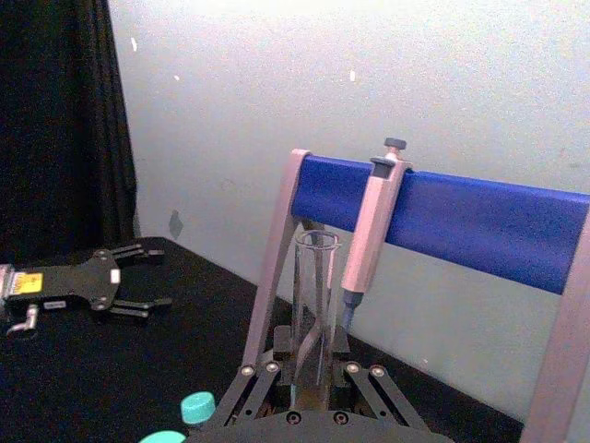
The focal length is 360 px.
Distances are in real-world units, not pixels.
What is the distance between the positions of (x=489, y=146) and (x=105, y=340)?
536 mm

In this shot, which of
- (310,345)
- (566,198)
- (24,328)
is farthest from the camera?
(24,328)

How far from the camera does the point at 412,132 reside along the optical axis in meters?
0.420

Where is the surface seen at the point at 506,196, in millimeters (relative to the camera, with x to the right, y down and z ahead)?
(157, -19, 264)

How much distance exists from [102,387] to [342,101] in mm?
455

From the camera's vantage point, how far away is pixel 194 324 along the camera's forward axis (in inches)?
21.53

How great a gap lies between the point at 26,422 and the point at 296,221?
34.5cm

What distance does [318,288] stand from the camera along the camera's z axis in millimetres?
129

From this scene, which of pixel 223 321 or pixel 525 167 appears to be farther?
pixel 223 321

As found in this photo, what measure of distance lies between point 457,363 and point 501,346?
59 millimetres

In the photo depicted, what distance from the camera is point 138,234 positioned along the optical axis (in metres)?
1.025

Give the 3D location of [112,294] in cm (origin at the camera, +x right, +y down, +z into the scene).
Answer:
(-18.6, 7.5, 37.2)

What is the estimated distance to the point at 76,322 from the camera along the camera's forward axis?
536 mm

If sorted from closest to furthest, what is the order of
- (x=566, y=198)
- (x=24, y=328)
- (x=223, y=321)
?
(x=566, y=198) < (x=24, y=328) < (x=223, y=321)

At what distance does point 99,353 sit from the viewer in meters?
0.473

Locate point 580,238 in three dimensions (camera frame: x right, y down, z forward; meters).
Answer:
(0.183, 0.011, 0.229)

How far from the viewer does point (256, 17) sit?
1.831 ft

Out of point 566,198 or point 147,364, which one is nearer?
point 566,198

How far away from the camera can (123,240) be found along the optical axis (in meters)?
0.990

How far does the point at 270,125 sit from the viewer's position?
0.584 m

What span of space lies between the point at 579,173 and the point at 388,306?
0.263 meters

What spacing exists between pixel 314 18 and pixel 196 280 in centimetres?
48.5

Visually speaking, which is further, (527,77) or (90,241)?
(90,241)
